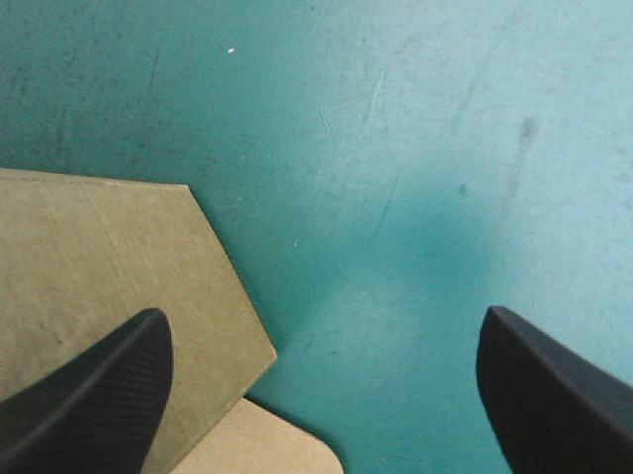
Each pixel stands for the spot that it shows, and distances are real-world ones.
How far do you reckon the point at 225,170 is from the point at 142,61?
75 mm.
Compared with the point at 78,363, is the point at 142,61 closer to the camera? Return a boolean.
False
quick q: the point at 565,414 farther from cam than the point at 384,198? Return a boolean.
False
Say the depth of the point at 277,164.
253 mm.
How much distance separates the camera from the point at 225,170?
260 mm.
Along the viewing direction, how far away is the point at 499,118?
228 mm.
